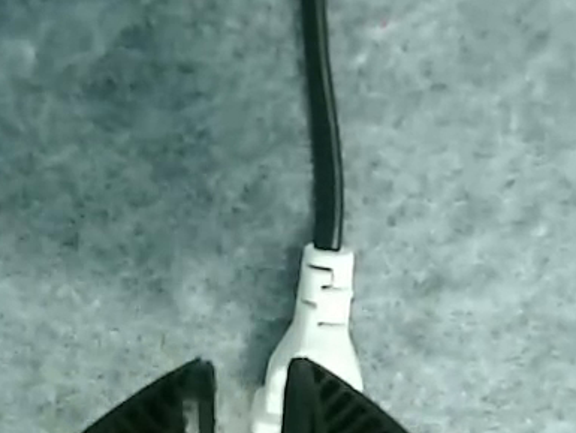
Query: Determine whether the surface at 86,243 is located at a distance greater than 9 centimeters from the camera.
Result: yep
Query: The surface at 364,355 — depth, in cm?
Result: 14 centimeters
Query: distance the surface at 518,213 and the surface at 364,355
Measure in cm.
Result: 4 centimeters
Query: How much distance separates the camera from the surface at 243,394, in cm?
Result: 14 centimeters
Query: What depth does the camera see the surface at 558,222 at, in cm?
Result: 13 centimeters
Query: Give me the range from the camera to the surface at 302,188. Measure in cm.
Result: 13 centimeters
Query: distance camera the surface at 518,213
Measure in cm.
Result: 13 centimeters
